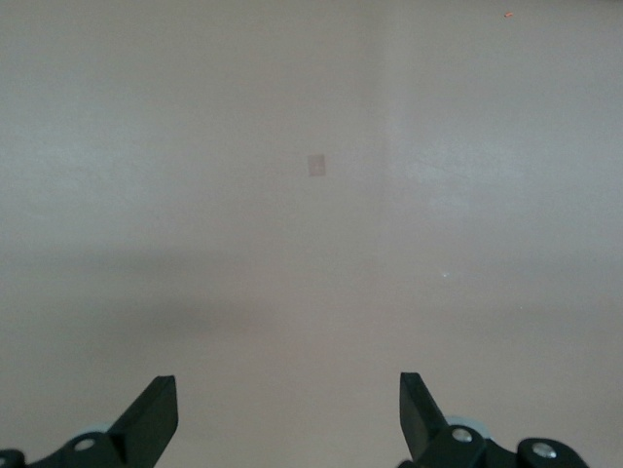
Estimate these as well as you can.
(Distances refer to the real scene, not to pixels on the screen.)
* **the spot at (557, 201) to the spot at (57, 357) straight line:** 77 cm
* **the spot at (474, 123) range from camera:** 53 cm
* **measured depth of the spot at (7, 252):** 53 cm
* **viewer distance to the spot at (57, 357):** 55 cm
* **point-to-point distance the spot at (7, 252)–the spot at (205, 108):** 35 cm
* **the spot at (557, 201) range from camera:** 55 cm
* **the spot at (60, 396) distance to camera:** 55 cm
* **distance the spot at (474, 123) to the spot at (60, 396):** 72 cm
